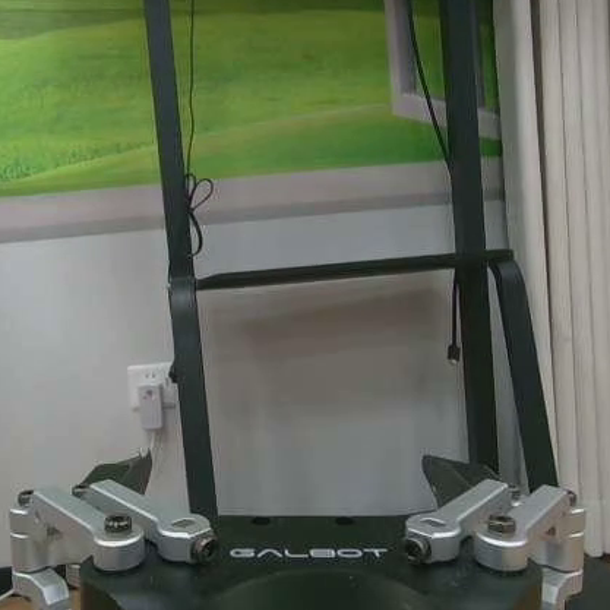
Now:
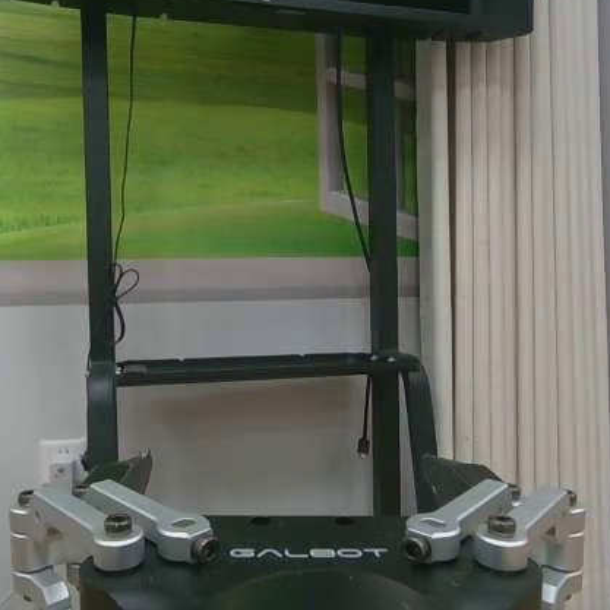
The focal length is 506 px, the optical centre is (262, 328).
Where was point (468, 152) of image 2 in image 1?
[556, 30]
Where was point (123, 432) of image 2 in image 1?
[207, 355]
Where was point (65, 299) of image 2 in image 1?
[141, 224]
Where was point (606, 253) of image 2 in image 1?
out of view
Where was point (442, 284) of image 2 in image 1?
[532, 178]
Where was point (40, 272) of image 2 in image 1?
[116, 200]
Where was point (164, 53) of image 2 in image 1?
out of view
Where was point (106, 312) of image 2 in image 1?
[185, 227]
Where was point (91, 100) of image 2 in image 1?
[155, 11]
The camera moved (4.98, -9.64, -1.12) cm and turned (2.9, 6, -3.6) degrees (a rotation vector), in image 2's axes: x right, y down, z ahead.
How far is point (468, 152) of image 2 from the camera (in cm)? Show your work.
Same point in image 1: (556, 30)
Lens distortion: too large to triangulate
Depth by eye ~ 84.7 cm
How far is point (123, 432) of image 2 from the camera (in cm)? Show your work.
Same point in image 1: (207, 355)
Lens distortion: small
Without the rotation = (207, 355) rotated by (-2.9, -6, 3.6) degrees = (150, 376)
Parallax in y = 376 - 432 = -56 px
Pixels from centre = 376 - 328 = 48 px
Depth = (focal length * move down - pixels from centre * move ahead) / parallax = (506 * (-9.64) - 48 * (-1.12)) / (-56) = (-4877.84 - (-53.76)) / (-56) = -4824.08 / (-56) = 86.1 cm
